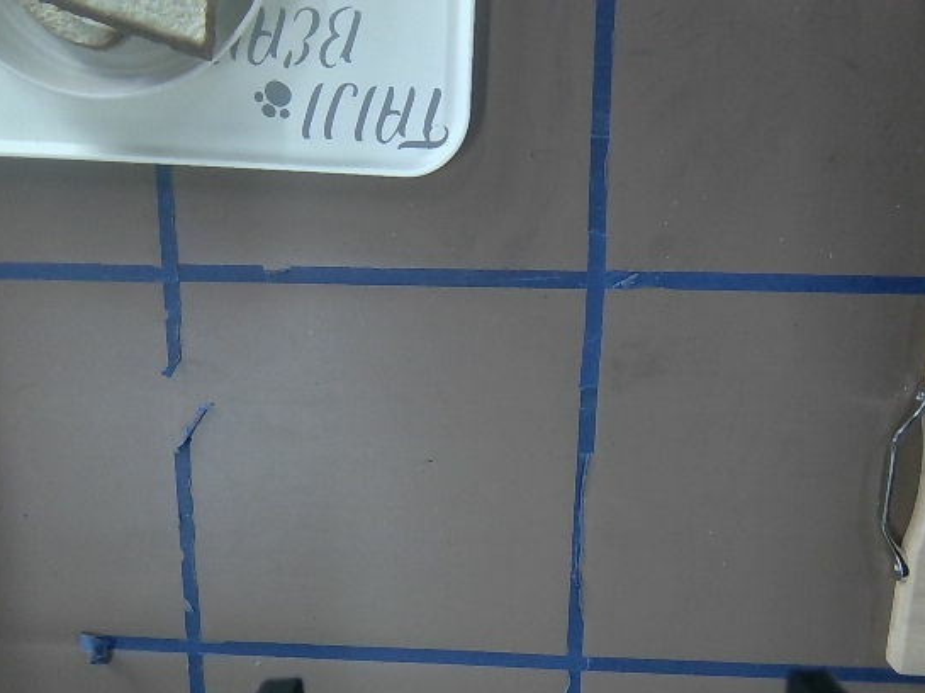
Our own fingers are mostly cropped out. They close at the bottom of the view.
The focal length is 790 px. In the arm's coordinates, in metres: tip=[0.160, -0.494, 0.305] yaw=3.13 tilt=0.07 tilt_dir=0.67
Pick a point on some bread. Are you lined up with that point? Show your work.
Bread: at (194, 34)
Going straight down, the gripper lands at: (532, 424)
Offset right in the picture ≈ -0.159 m
Offset up in the picture ≈ 0.204 m
Picture right, in the arm's axes = (cos(yaw), sin(yaw)) = (cos(3.13), sin(3.13)) = (-1.000, 0.012)
Picture up, in the arm's axes = (-sin(yaw), cos(yaw)) = (-0.012, -1.000)
Move = offset right · picture right + offset up · picture up = -0.159 · (-1.000, 0.012) + 0.204 · (-0.012, -1.000) = (0.157, -0.206) m
Goal = tip + move = (0.160, -0.494) + (0.157, -0.206) = (0.317, -0.700) m
Length of the move = √(0.157² + (-0.206)²) = 0.259 m
Lined up (within 0.02 m)? 0.259 ≥ 0.02, so no
